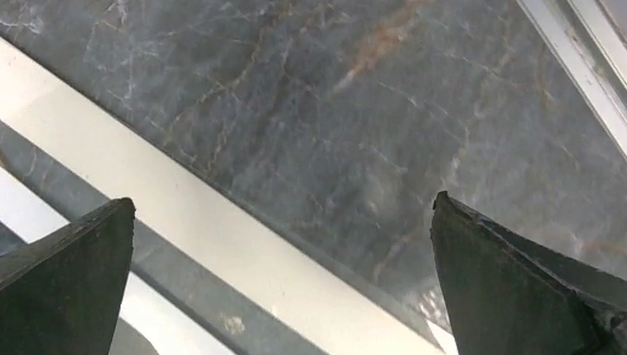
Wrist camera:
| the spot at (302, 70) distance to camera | 18.4 centimetres |
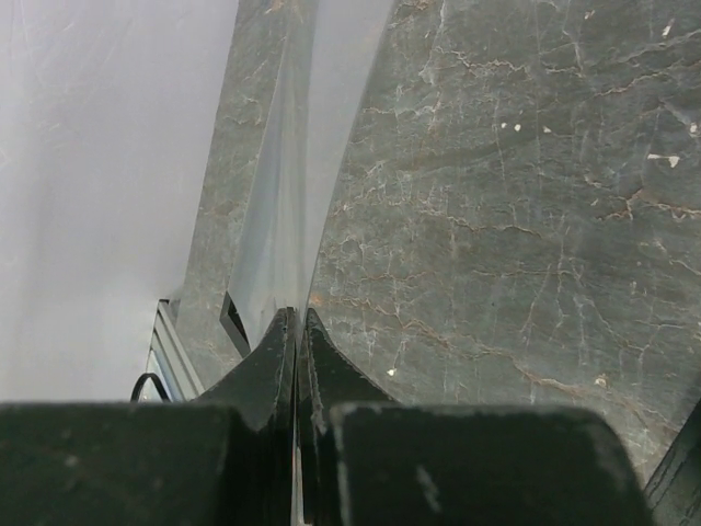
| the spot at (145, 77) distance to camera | 53.0 centimetres |
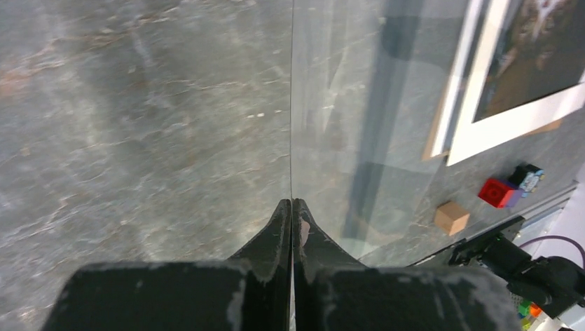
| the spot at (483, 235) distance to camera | 53.6 centimetres |
